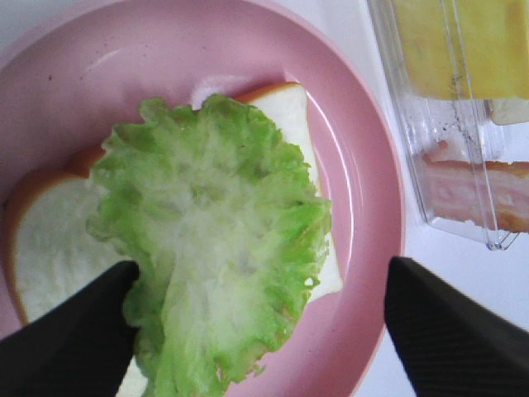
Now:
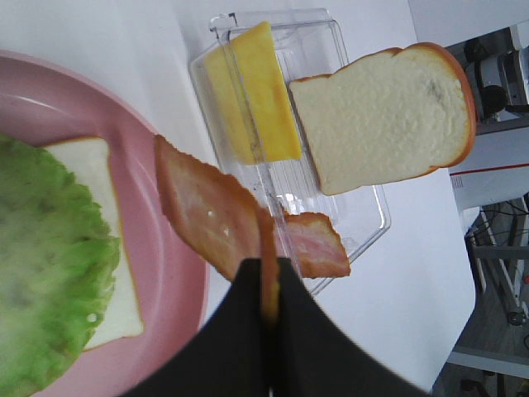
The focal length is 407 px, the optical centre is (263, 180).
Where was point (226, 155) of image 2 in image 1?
[400, 84]
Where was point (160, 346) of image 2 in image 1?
[353, 298]
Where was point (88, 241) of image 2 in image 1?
[301, 206]
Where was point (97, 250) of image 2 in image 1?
[308, 213]
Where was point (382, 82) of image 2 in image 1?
out of view
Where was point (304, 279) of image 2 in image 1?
[501, 231]
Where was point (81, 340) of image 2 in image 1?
[299, 302]
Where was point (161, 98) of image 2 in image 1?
[338, 23]
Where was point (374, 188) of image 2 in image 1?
out of view
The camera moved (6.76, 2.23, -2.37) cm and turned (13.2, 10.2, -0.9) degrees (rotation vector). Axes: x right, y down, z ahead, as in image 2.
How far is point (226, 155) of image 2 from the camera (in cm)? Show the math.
Same point in image 1: (400, 84)
Lens distortion: small
Corrected for the turn = (400, 84) rotated by (-13.2, -10.2, 0.9) degrees = (321, 183)
Parallax in x = 321 - 226 = 95 px
Pixels from centre = 321 - 263 = 58 px
Depth = (focal length * move right - pixels from centre * move ahead) / parallax = (407 * 6.76 - 58 * (-2.37)) / 95 = (2751.32 - (-137.46)) / 95 = 2888.78 / 95 = 30.4 cm
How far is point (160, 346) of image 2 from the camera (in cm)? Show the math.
Same point in image 1: (353, 298)
Lens distortion: small
Corrected for the turn = (353, 298) rotated by (-13.2, -10.2, 0.9) degrees = (281, 406)
Parallax in x = 281 - 160 = 121 px
Pixels from centre = 281 - 263 = 18 px
Depth = (focal length * move right - pixels from centre * move ahead) / parallax = (407 * 6.76 - 18 * (-2.37)) / 121 = (2751.32 - (-42.66)) / 121 = 2793.98 / 121 = 23.1 cm
